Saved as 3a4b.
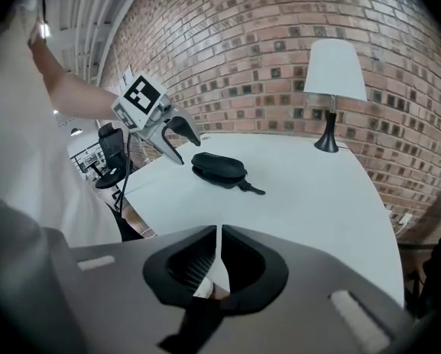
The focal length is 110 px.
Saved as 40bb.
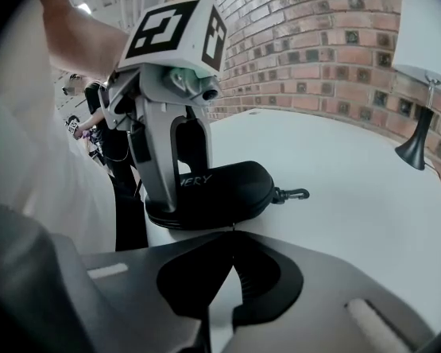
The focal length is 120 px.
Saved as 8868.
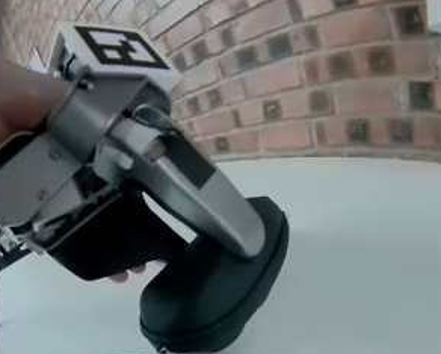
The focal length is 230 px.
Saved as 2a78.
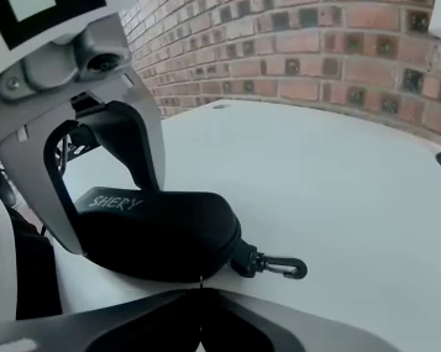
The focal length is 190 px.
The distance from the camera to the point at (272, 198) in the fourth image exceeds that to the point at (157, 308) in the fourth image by 131 mm.
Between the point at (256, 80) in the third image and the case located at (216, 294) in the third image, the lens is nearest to the case located at (216, 294) in the third image.
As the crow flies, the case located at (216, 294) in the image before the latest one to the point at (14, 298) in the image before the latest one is 301 mm.
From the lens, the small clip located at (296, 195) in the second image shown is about 143 mm away.
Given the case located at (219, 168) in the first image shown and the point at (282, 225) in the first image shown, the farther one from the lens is the case located at (219, 168) in the first image shown.
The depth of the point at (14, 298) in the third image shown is 196 mm.
